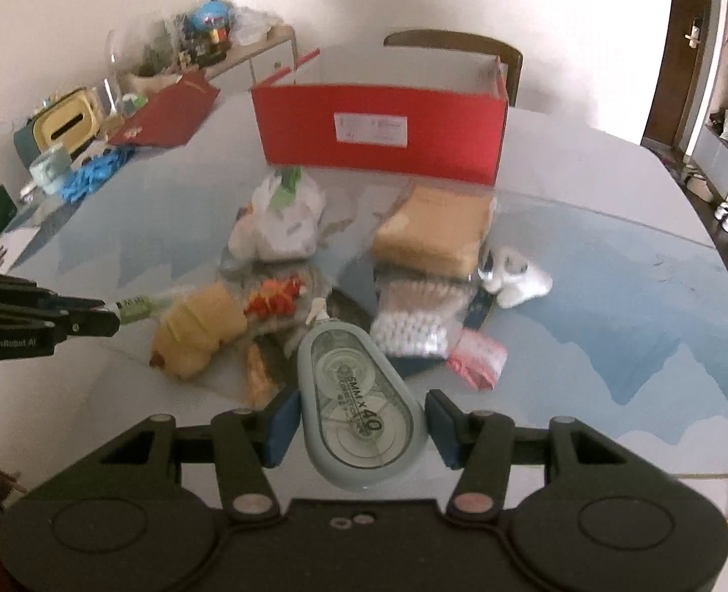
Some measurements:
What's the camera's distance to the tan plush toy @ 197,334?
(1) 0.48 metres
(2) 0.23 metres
2
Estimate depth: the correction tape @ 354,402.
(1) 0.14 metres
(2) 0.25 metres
1
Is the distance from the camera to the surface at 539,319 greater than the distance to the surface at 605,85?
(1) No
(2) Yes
1
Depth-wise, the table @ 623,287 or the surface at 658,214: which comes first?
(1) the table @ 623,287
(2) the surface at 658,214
1
